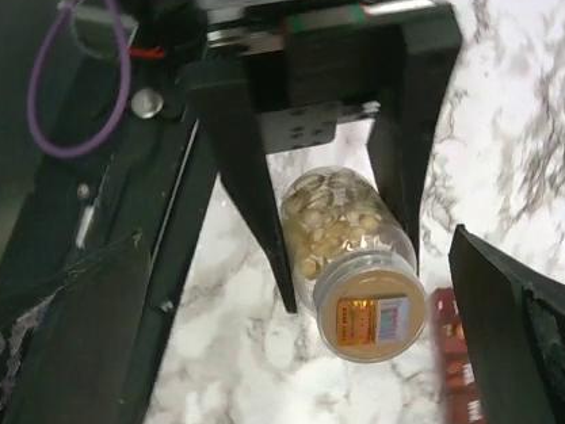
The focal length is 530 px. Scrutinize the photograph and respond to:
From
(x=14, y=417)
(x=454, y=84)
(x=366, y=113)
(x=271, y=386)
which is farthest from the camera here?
(x=454, y=84)

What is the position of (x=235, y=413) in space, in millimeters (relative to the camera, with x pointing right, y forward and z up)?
(-38, 449, -165)

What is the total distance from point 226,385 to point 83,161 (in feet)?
0.788

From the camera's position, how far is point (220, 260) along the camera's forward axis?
0.482 m

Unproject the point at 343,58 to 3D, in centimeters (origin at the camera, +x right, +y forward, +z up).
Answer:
(2.2, 19.1, 5.6)

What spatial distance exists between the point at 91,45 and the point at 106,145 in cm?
11.1

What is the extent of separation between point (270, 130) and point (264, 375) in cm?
27.8

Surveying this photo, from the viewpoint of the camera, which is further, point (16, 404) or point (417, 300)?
point (417, 300)

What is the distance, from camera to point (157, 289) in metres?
0.481

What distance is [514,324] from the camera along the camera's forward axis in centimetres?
10.0

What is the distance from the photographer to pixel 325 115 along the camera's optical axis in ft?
0.776

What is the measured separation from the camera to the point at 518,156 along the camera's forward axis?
0.507 meters

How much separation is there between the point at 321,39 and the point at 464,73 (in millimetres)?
401

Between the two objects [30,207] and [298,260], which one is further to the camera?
[30,207]

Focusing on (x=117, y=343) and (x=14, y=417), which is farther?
(x=117, y=343)

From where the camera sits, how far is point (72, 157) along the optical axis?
504mm

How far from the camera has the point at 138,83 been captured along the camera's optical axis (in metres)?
0.516

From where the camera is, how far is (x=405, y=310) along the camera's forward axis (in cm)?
18.4

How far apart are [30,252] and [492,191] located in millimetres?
425

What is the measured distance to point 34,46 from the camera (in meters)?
0.534

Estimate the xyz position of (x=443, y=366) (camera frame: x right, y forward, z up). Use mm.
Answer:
(135, 444, -129)

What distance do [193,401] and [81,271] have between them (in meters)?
0.363

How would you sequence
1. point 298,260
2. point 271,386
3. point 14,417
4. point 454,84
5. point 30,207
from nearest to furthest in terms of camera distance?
point 14,417
point 298,260
point 271,386
point 30,207
point 454,84
